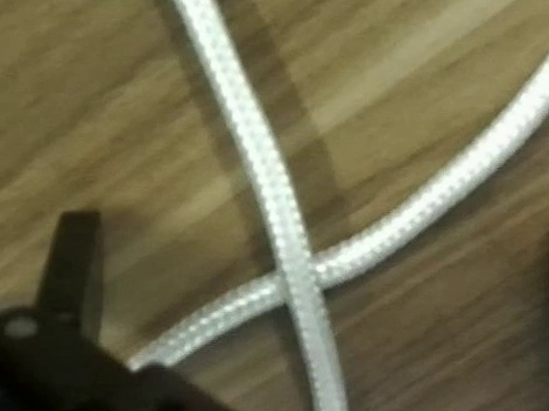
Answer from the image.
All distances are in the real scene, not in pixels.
Question: How far from the spot at (x=451, y=91) is the spot at (x=523, y=197)?
Answer: 2.6 cm

Question: I need to know: is the spot at (x=543, y=228) over 33 cm from the camera? Write 1 for yes and 0 for no.
Answer: 0

Question: Kindly provide the distance between the spot at (x=257, y=405) and the spot at (x=513, y=287).
Answer: 5.6 cm

Question: Camera-to-spot at (x=414, y=267) range?
Answer: 17.3 cm

Question: Give the depth of the spot at (x=523, y=197) relative to the camera.
Answer: 17.2 cm

Question: how far between the spot at (x=543, y=228) and the spot at (x=414, y=267)
Answer: 2.6 cm

Question: So how far away from us is the spot at (x=451, y=91) in this picture?
Answer: 16.2 cm

Question: Estimate the camera's range to the spot at (x=174, y=193).
Answer: 16.0 cm

